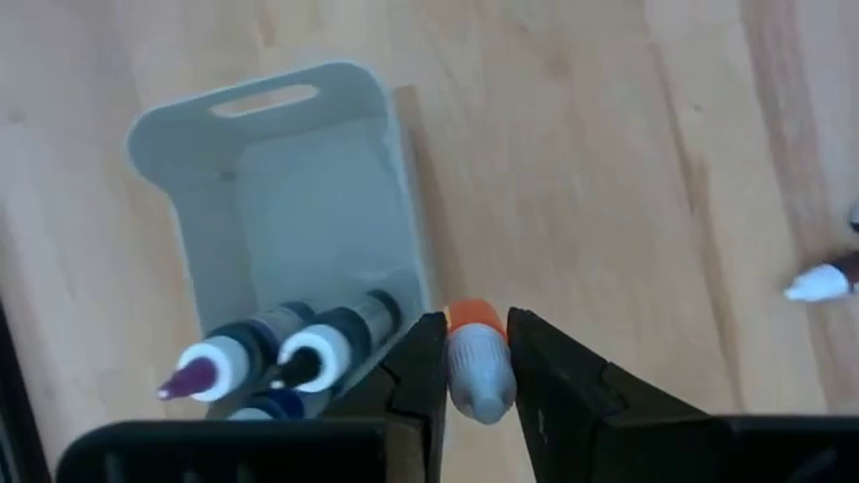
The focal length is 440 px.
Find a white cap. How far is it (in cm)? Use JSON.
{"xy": [481, 380], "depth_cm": 8.4}
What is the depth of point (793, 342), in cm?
24.5
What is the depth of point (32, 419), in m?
0.327
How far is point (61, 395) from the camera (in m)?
0.322
